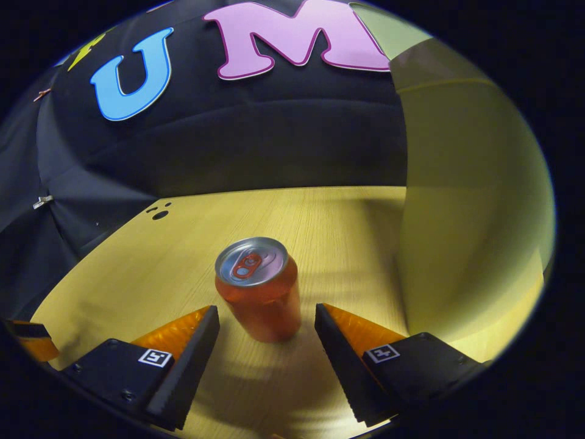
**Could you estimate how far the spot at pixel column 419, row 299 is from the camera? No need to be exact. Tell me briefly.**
About 148 mm from the camera.

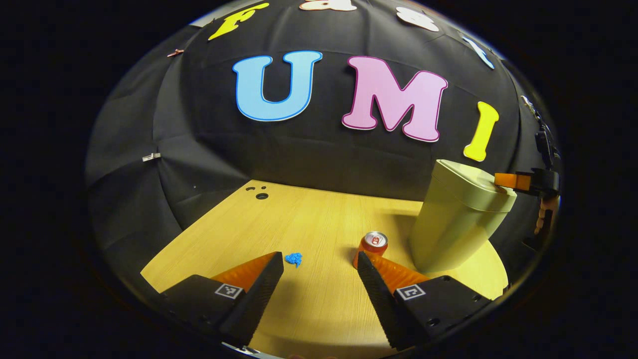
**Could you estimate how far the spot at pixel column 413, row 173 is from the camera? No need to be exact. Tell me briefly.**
About 559 mm from the camera.

